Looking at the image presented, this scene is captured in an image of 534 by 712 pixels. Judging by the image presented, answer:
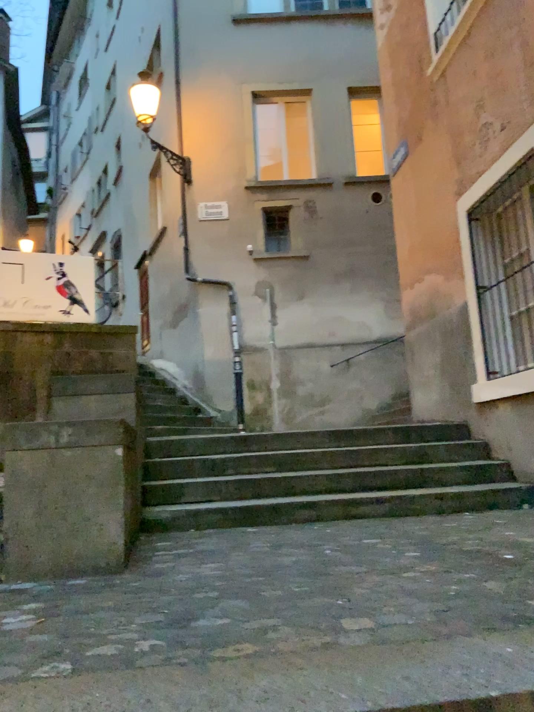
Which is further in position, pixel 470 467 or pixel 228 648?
pixel 470 467

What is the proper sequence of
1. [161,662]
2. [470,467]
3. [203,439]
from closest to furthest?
[161,662], [470,467], [203,439]

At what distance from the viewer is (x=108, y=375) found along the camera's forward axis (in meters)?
3.87

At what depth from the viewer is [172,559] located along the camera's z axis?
272 centimetres

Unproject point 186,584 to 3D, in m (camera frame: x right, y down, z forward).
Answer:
(-0.29, 0.87, 2.18)

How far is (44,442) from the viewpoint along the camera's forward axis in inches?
101

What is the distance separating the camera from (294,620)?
1.64m

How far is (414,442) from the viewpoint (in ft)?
15.7

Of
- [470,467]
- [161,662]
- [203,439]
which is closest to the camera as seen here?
[161,662]

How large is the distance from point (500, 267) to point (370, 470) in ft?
6.22

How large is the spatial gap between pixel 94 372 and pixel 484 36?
3.87m

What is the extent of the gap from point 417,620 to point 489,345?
3592mm

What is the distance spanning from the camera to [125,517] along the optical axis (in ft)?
8.47

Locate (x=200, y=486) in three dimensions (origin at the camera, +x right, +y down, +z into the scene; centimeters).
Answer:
(-47, 100, 426)

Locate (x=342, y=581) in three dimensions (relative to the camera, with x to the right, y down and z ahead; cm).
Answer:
(27, 82, 209)

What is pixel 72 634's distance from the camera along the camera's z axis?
1644mm

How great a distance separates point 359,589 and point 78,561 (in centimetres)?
122

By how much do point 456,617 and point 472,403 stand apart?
3.49 m

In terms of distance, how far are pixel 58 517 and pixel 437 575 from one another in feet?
5.07

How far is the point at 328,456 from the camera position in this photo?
15.2 feet

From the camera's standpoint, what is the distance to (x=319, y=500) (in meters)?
4.01

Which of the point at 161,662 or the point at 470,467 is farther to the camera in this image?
the point at 470,467
